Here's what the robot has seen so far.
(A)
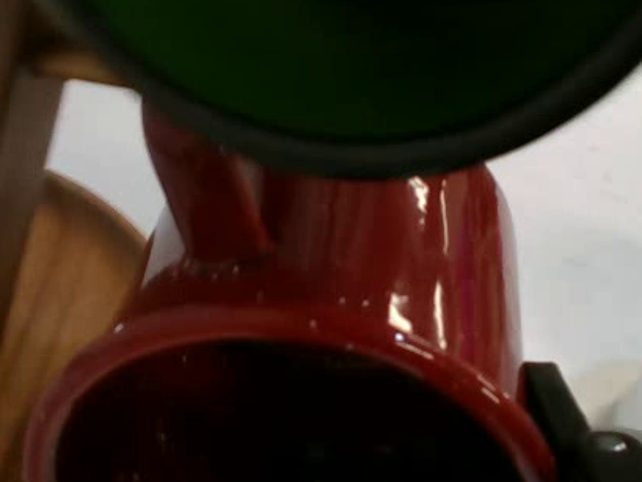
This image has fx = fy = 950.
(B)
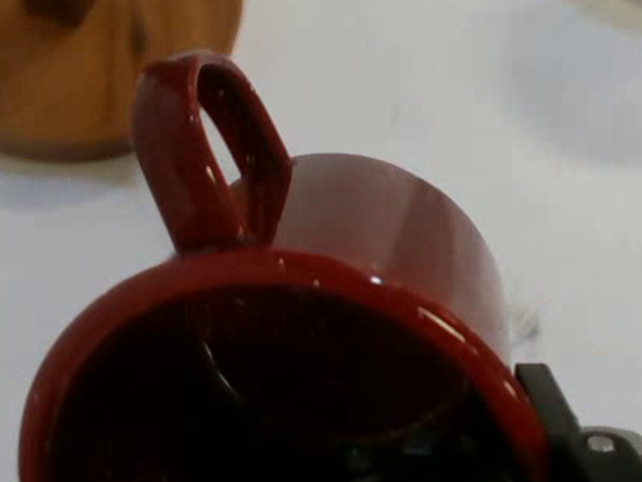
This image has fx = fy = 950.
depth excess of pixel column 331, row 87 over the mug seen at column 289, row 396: 18.0 cm
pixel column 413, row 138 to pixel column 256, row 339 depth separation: 17.4 cm
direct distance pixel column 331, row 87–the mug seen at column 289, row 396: 20.6 cm
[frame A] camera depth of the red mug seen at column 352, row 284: 13.6 cm
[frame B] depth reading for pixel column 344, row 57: 40.5 cm
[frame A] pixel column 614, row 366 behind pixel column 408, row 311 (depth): 24.9 cm
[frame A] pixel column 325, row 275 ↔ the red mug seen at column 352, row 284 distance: 0.4 cm
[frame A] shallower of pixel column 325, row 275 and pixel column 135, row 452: pixel column 325, row 275
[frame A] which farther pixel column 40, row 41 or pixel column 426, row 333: pixel column 40, row 41
